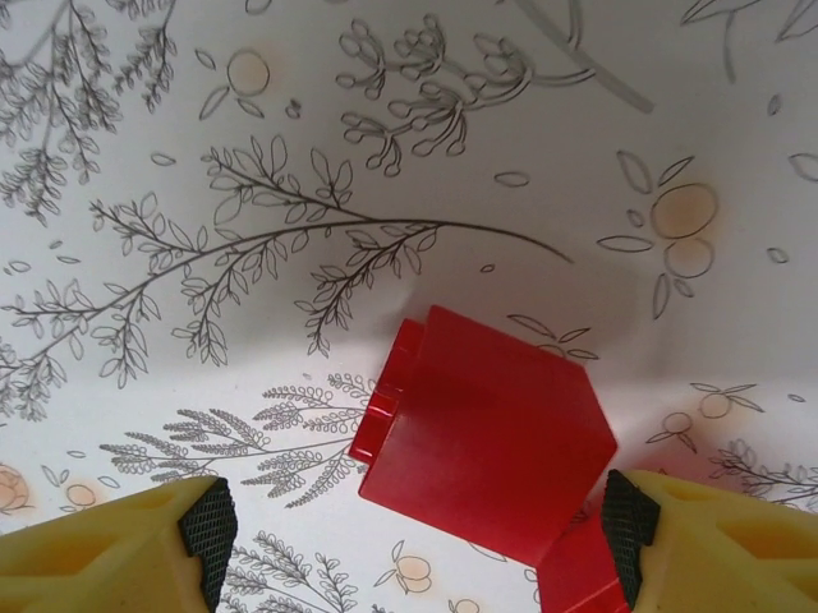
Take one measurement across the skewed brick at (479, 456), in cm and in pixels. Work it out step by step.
True size: about 4.3 cm
Edge pixels: (448, 532), (527, 344)
Size in the image = sqrt((527 - 448)^2 + (532 - 344)^2) = 204 px
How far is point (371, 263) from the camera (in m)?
0.11
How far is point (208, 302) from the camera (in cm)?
12.1
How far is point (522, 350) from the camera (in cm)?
11.0
